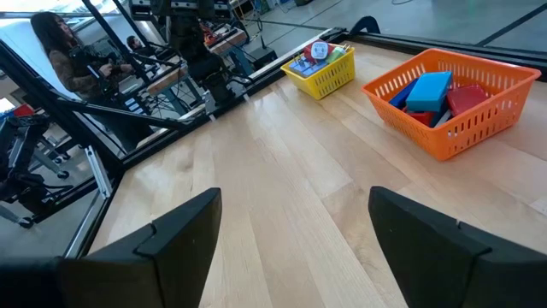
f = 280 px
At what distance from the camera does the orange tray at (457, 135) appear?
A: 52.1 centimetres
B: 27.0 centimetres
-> B
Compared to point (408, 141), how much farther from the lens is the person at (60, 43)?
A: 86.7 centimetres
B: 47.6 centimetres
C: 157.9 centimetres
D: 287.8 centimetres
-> C
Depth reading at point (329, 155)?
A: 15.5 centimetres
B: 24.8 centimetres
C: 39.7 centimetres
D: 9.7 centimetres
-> C
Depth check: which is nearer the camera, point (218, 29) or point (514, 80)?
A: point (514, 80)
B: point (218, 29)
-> A
